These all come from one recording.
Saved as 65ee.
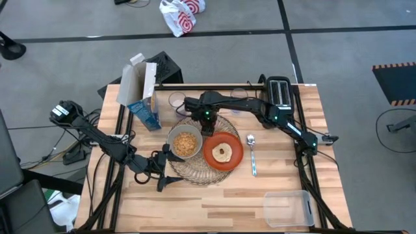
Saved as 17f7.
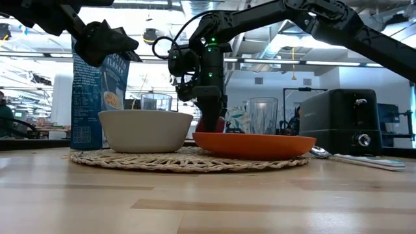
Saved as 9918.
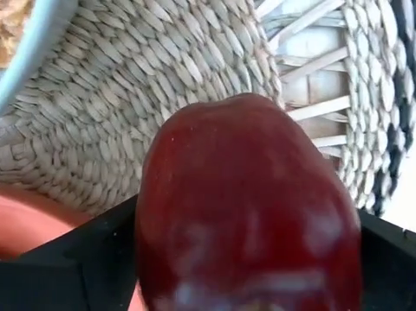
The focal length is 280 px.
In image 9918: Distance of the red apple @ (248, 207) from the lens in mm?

65 millimetres.

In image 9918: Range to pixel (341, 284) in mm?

64 millimetres.

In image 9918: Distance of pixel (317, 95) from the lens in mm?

129 millimetres.

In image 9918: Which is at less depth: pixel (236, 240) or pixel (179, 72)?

Pixel (236, 240).

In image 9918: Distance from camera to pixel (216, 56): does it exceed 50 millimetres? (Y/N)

Y.

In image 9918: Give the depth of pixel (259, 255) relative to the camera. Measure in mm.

61 millimetres.

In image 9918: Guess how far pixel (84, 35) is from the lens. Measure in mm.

117 millimetres.

